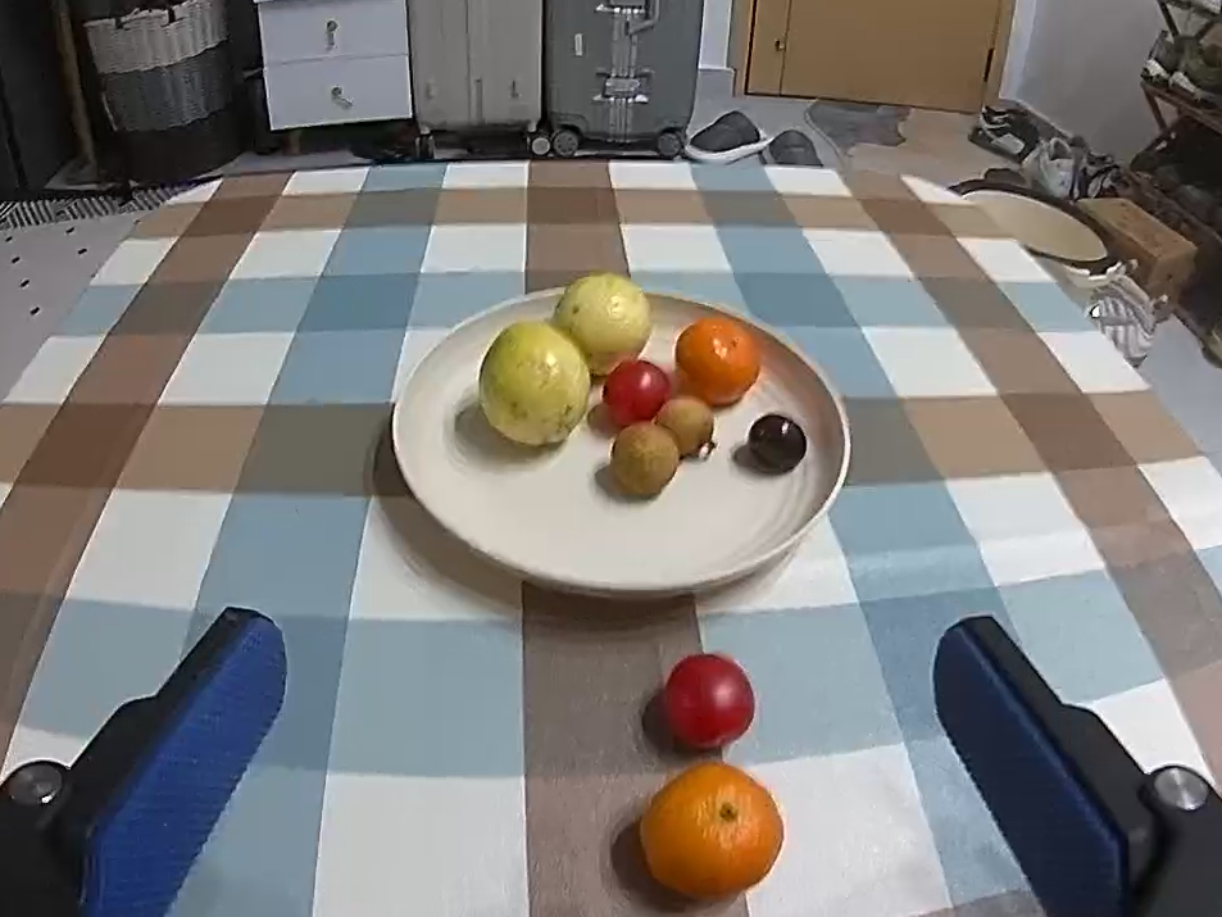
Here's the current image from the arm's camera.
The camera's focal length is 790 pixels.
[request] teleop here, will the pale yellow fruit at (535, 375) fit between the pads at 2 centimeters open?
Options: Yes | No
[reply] No
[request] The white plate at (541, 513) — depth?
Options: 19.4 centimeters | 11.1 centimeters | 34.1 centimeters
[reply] 34.1 centimeters
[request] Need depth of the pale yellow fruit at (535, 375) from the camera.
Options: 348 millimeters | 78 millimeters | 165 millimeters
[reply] 348 millimeters
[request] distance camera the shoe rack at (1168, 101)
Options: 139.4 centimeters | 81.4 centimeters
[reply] 139.4 centimeters
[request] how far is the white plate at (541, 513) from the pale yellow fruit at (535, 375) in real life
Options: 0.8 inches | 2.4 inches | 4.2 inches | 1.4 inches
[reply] 2.4 inches
